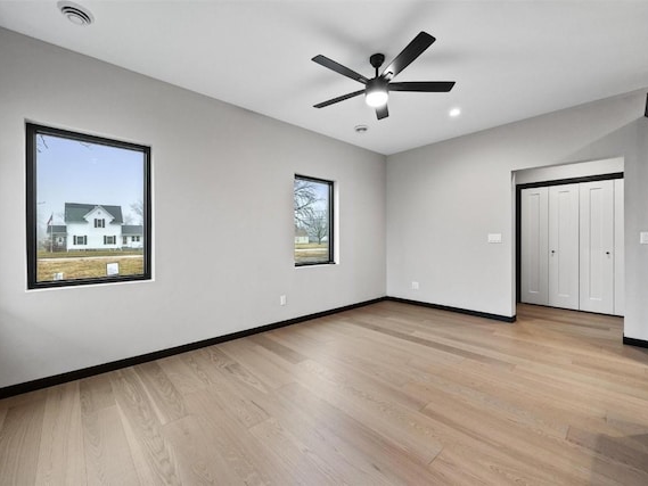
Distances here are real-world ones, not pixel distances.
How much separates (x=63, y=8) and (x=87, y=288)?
2047 millimetres

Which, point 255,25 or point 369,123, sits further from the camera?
point 369,123

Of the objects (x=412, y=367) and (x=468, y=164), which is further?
(x=468, y=164)

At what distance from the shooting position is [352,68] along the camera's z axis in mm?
2700

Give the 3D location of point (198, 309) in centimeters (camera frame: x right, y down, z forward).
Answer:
(-135, 71, 307)

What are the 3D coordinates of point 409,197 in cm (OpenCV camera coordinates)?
(150, -80, 516)

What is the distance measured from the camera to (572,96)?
327 centimetres

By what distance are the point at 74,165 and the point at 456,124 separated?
4375 mm

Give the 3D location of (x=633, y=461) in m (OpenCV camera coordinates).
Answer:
(1.63, 1.15, 1.57)

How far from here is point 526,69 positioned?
2734 millimetres

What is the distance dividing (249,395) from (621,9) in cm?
378

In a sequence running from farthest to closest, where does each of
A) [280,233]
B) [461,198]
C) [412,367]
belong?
1. [461,198]
2. [280,233]
3. [412,367]

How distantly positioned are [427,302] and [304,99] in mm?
3693

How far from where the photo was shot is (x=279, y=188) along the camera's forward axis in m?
3.82

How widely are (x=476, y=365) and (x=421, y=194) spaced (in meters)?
3.02

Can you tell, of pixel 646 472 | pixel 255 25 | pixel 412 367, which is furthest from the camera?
pixel 412 367

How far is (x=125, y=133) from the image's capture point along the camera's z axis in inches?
103

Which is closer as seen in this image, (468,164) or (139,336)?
(139,336)

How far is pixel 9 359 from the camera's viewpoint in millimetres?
2087

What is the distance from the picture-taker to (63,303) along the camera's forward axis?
2295mm

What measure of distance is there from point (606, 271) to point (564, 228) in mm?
835

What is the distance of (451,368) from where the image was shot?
2.66 m

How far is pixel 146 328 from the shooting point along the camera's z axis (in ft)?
8.94
